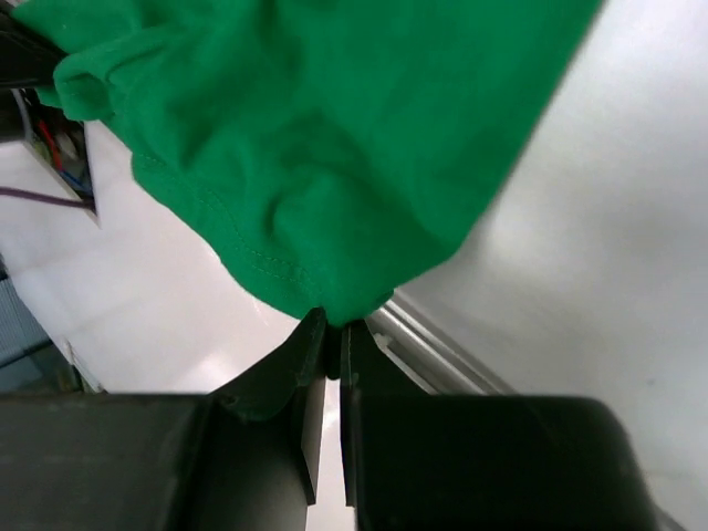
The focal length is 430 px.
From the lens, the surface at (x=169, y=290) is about 35.4 centimeters away.
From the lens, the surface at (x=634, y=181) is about 11.8 centimeters away.
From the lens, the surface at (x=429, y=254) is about 15.8 centimeters away.
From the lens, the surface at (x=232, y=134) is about 17.8 centimeters away.
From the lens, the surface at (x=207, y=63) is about 17.7 centimeters away.
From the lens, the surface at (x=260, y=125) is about 17.5 centimeters away.
